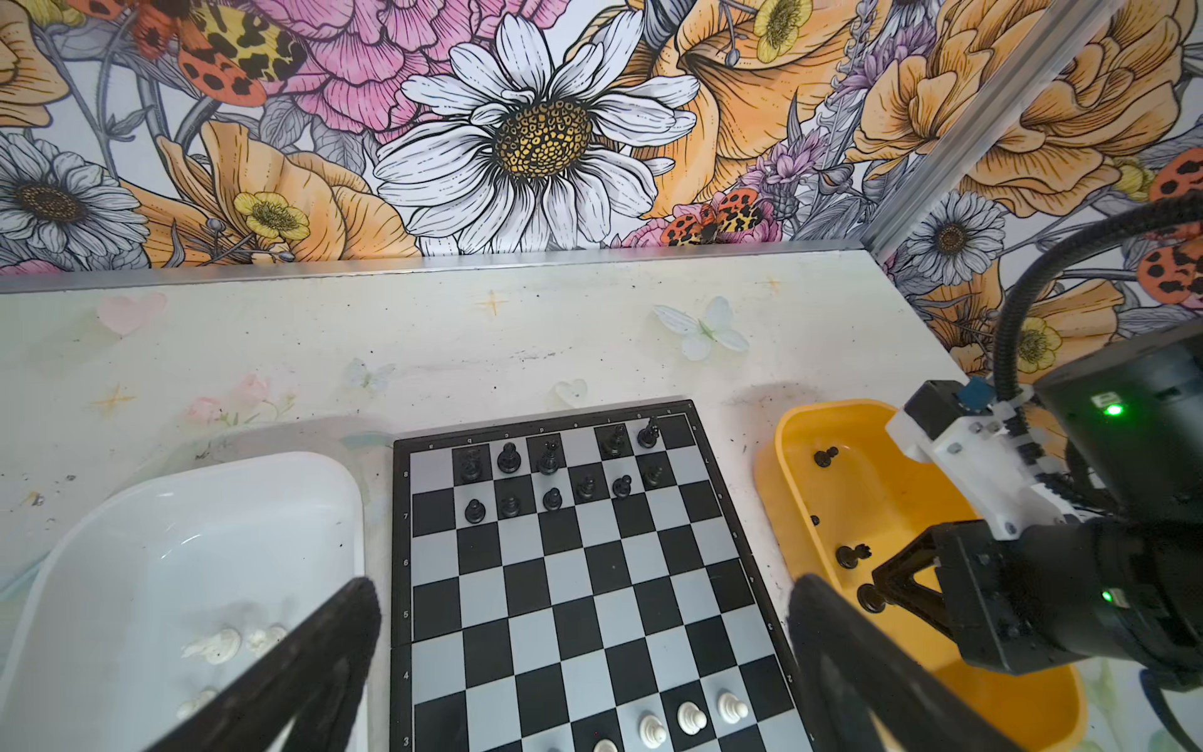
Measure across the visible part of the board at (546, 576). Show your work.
Real size ≈ 28.4 cm
Edge pixels: (392, 576), (758, 576)
Size in the image = 758 − 392 = 366 px
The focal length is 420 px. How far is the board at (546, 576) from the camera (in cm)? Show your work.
Depth = focal length × real size / size in the image = 420 × 28.4 / 366 = 32.6 cm
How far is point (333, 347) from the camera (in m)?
0.417
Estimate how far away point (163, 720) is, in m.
0.255
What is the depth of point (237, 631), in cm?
28.3
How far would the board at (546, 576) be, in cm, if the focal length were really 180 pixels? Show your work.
Depth = focal length × real size / size in the image = 180 × 28.4 / 366 = 14.0 cm
